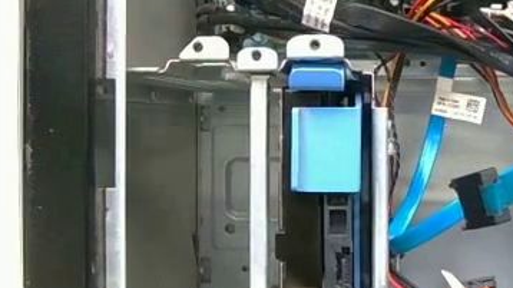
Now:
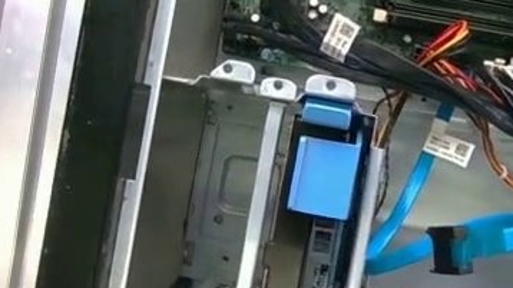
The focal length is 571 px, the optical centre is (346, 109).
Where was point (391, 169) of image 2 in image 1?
[401, 141]
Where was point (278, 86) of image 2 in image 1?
[257, 57]
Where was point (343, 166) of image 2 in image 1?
[345, 132]
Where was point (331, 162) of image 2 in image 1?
[331, 130]
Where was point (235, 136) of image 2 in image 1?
[233, 138]
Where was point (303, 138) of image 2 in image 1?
[295, 109]
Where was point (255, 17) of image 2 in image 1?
[230, 8]
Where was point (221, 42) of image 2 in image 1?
hidden
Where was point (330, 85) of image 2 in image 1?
[314, 44]
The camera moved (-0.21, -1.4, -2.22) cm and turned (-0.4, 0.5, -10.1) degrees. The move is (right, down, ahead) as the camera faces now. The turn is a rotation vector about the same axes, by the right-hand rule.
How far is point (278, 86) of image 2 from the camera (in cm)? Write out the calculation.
Match in image 1: (257, 57)
Lens distortion: small
Corrected for the turn = (257, 57) rotated by (0.4, -0.5, 10.1) degrees = (263, 38)
Parallax in y = 38 − 86 = -48 px
Pixels from centre = 38 − 109 = -71 px
Depth = (focal length × move down − pixels from centre × move ahead) ÷ parallax = (571 × (-1.4) − (-71) × (-2.22)) ÷ (-48) = (-799.4 − 157.62) ÷ (-48) = -957.02 ÷ (-48) = 19.9 cm
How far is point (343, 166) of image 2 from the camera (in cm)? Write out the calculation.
Match in image 1: (345, 132)
Lens distortion: small
Corrected for the turn = (345, 132) rotated by (0.4, -0.5, 10.1) degrees = (336, 127)
Parallax in y = 127 − 166 = -39 px
Pixels from centre = 127 − 109 = 18 px
Depth = (focal length × move down − pixels from centre × move ahead) ÷ parallax = (571 × (-1.4) − 18 × (-2.22)) ÷ (-39) = (-799.4 − (-39.96)) ÷ (-39) = -759.44 ÷ (-39) = 19.5 cm
